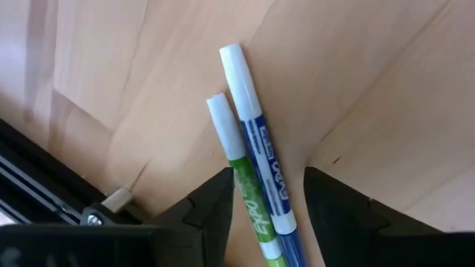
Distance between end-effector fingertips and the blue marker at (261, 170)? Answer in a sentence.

The fingertips are 0.1 in from the blue marker at (261, 170).

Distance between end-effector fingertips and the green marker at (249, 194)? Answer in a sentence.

The fingertips are 0.6 in from the green marker at (249, 194).

